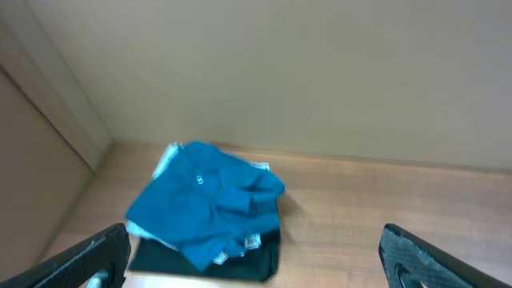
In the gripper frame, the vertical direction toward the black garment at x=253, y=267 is down.
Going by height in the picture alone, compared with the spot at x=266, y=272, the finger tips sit higher.
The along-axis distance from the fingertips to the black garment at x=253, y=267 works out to 10.5 inches.
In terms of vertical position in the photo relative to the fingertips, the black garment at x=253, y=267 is further down.
